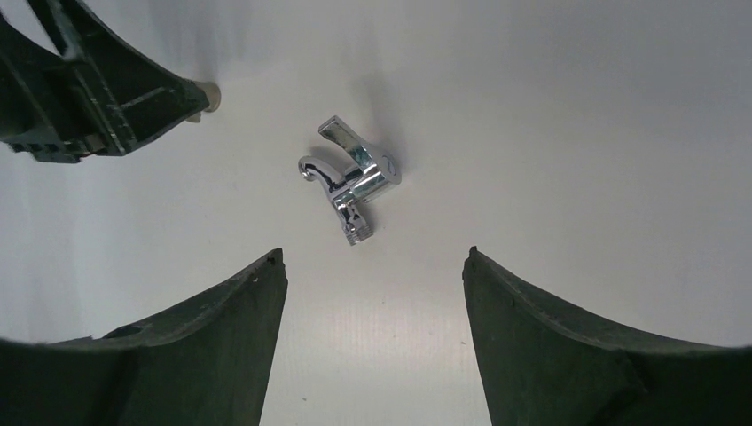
Input: From the wrist camera, does the small chrome faucet at <353, 186> show up left or right of the gripper?
Output: Left
